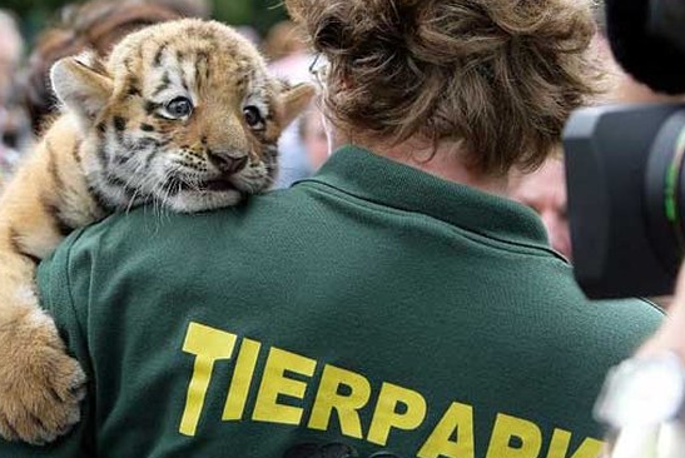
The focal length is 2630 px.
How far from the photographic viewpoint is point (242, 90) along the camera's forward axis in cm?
477

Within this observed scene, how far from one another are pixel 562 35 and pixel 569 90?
12 cm

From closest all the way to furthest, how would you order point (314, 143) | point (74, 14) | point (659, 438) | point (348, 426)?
point (659, 438) < point (348, 426) < point (74, 14) < point (314, 143)

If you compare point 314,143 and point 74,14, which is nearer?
point 74,14

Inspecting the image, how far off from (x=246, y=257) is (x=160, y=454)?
1.11 feet

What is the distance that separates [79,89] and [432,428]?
1.21m

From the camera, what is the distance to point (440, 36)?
4.19 metres

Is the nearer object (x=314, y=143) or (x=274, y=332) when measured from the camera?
(x=274, y=332)

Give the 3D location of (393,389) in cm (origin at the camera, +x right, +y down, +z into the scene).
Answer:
(8, 24, 397)

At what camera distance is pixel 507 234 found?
4169mm

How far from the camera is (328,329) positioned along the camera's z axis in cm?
400

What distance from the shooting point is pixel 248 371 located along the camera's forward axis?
4000 mm

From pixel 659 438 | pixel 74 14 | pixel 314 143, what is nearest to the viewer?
pixel 659 438

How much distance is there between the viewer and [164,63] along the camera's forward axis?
4756 millimetres

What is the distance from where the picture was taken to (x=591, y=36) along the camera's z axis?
4482 mm

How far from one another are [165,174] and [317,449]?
77 cm

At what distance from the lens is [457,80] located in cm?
425

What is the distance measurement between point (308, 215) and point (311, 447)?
0.41 meters

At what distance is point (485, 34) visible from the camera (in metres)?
4.23

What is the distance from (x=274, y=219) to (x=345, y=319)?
26cm

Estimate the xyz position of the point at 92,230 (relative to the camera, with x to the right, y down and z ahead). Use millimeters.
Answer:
(-414, 3, 4345)

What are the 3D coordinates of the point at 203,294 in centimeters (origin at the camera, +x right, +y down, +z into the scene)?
(-22, 10, 408)

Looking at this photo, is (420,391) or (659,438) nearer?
(659,438)
